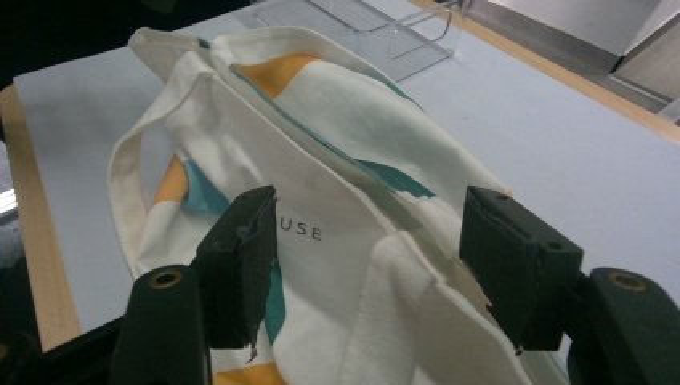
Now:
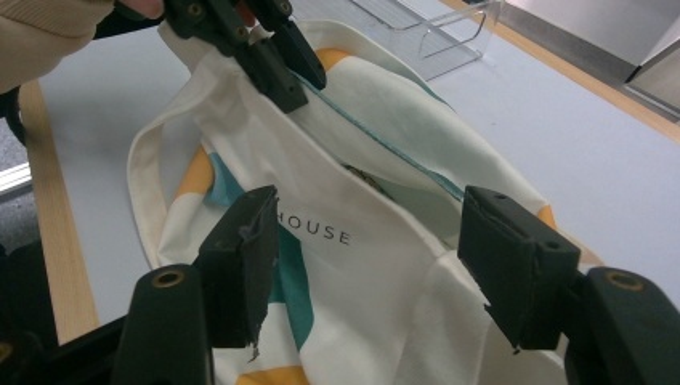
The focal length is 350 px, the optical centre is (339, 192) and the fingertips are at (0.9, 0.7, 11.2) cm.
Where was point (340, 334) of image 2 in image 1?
[311, 328]
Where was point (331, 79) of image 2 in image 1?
[298, 83]
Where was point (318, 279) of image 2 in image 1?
[291, 275]
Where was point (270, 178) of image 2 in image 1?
[248, 180]
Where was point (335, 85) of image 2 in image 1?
[303, 89]
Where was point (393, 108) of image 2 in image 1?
[360, 107]
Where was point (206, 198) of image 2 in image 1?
[182, 205]
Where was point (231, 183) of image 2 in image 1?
[208, 189]
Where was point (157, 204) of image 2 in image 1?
[138, 212]
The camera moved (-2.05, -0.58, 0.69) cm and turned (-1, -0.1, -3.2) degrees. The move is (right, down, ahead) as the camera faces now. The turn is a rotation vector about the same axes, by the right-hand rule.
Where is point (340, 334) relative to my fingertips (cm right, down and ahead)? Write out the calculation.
Match in image 1: (311, 328)
Lens distortion: small
With the camera's turn undone = (311, 328) rotated by (1, 0.1, 3.2) degrees = (304, 319)
Disparity in x = 304 - 340 = -36 px
Pixels from centre = 304 - 339 = -35 px
Depth = (focal length * move right - pixels from centre * move ahead) / disparity = (350 * (-2.05) - (-35) * 0.69) / (-36) = (-717.5 - (-24.15)) / (-36) = -693.35 / (-36) = 19.3 cm
Right of the camera = (x - centre x) * depth / focal length = (340 - 339) * 19.3 / 350 = 0.1 cm
Down from the camera = (y - centre y) * depth / focal length = (334 - 192) * 19.3 / 350 = 7.8 cm
From the fingertips = (right, down, depth) - fingertips = (0.1, 7.8, 19.3) - (0.9, 0.7, 11.2) = (-0.8, 7.1, 8.1) cm
Between the fingers? no
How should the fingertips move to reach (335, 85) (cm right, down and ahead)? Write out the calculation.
Match in image 1: (303, 89)
Lens distortion: small
With the camera's turn undone = (303, 89) rotated by (1, 0.1, 3.2) degrees = (309, 81)
Disparity in x = 309 - 335 = -26 px
Pixels from centre = 309 - 339 = -30 px
Depth = (focal length * move right - pixels from centre * move ahead) / disparity = (350 * (-2.05) - (-30) * 0.69) / (-26) = (-717.5 - (-20.7)) / (-26) = -696.8 / (-26) = 26.8 cm
Right of the camera = (x - centre x) * depth / focal length = (335 - 339) * 26.8 / 350 = -0.3 cm
Down from the camera = (y - centre y) * depth / focal length = (85 - 192) * 26.8 / 350 = -8.2 cm
From the fingertips = (right, down, depth) - fingertips = (-0.3, -8.2, 26.8) - (0.9, 0.7, 11.2) = (-1.2, -8.9, 15.6) cm
Between the fingers? no
